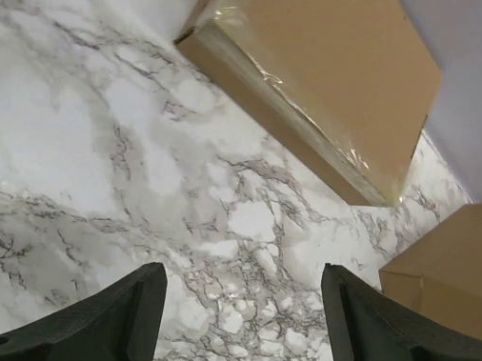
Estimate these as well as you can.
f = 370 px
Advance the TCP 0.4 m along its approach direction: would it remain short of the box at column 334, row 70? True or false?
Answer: false
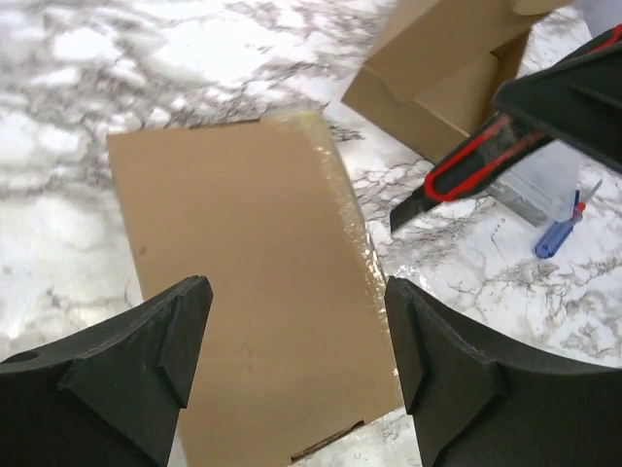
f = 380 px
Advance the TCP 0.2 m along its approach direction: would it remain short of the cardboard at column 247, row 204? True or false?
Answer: false
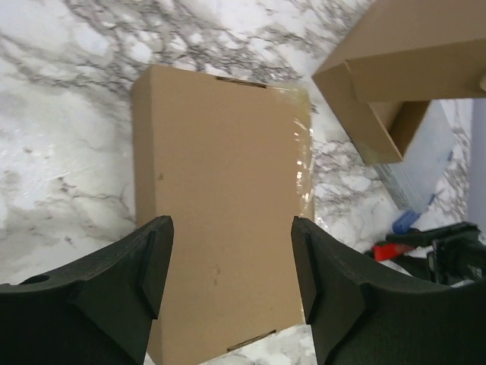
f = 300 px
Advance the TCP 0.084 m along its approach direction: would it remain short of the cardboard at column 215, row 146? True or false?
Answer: true
